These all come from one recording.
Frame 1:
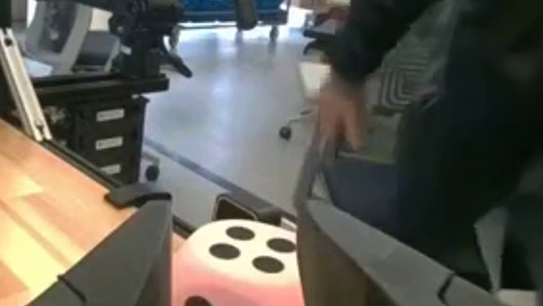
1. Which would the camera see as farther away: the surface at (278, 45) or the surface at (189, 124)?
surface at (278, 45)
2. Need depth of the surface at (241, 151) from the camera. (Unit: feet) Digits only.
10.2
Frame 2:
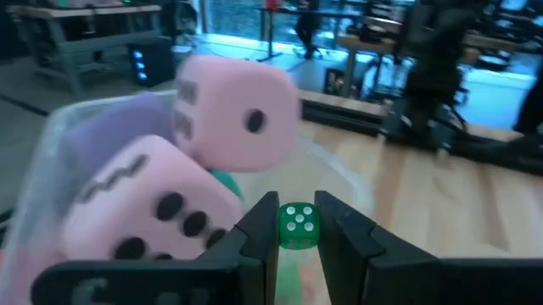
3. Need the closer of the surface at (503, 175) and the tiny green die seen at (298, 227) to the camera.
tiny green die seen at (298, 227)
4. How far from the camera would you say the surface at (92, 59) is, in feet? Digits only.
10.8
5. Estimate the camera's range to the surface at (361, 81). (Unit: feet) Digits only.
8.0
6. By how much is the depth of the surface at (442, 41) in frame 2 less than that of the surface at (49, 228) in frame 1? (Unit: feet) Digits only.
0.6
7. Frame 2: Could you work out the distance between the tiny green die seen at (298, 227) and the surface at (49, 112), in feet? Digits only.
10.8
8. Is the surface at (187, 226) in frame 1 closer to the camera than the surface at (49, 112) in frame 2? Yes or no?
Yes.
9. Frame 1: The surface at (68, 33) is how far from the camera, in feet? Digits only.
7.6
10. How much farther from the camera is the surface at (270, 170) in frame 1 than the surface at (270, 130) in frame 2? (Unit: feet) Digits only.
8.9
